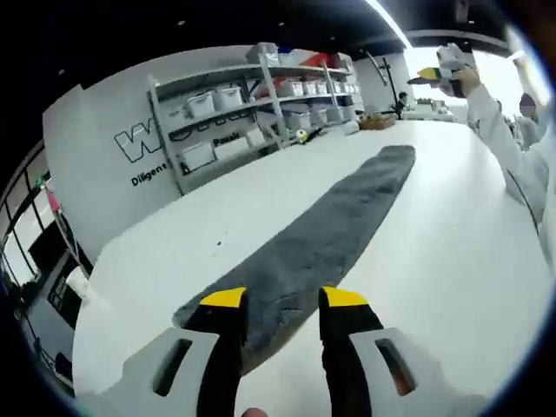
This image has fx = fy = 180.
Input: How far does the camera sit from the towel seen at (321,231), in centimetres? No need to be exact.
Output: 27
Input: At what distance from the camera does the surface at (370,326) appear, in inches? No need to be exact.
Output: 3
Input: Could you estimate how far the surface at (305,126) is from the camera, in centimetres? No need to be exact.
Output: 286
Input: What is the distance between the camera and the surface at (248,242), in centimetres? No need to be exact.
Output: 32
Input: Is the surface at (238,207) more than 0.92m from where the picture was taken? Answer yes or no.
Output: no
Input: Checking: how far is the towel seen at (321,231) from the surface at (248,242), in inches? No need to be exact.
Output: 5
